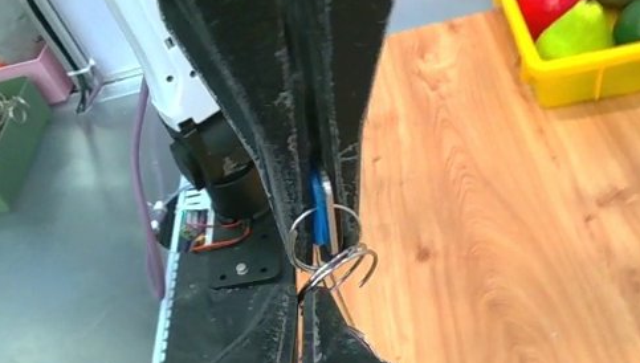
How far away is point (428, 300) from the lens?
46.9 cm

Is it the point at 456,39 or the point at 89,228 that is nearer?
the point at 89,228

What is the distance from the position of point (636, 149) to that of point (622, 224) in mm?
89

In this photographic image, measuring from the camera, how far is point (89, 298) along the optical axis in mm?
552

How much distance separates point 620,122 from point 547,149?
0.073 meters

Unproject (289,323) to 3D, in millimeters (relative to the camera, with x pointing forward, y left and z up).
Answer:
(111, 6, -28)

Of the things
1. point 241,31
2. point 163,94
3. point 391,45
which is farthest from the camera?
point 391,45

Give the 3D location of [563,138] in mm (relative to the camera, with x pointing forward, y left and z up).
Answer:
(554, -232, 40)

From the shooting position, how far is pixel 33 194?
0.687 m

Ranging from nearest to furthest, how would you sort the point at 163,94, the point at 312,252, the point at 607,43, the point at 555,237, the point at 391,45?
the point at 312,252
the point at 163,94
the point at 555,237
the point at 607,43
the point at 391,45

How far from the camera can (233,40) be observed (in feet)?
0.325

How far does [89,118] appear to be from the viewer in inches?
30.40

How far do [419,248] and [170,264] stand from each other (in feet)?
0.802

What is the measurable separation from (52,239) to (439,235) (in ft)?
1.389

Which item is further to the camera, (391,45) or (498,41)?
(391,45)

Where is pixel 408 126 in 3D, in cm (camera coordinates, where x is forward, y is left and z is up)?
(61.8, -9.4, 5.8)

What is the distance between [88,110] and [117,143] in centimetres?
10.6

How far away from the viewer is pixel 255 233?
1.806ft

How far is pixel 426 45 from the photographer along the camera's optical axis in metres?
0.708

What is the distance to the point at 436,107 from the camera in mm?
627

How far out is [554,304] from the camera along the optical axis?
442 mm

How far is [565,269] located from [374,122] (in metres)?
0.261

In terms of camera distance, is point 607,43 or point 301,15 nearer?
point 301,15
